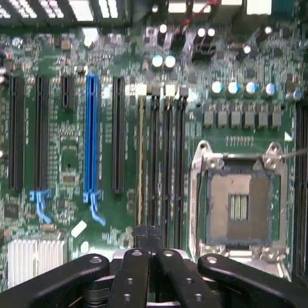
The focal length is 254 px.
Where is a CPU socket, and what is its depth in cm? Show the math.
Location: (239, 205)
Opposite edges: (189, 208), (286, 208)
Size in the image = 286 - 189 = 97 px
Physical size ~ 7.7 cm
Depth = focal length * physical size / size in the image = 254 * 7.7 / 97 = 20.2 cm
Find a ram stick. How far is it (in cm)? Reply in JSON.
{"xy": [141, 160], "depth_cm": 19.9}
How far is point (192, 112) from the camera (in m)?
0.201
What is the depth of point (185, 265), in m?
0.099
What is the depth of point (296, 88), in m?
0.198
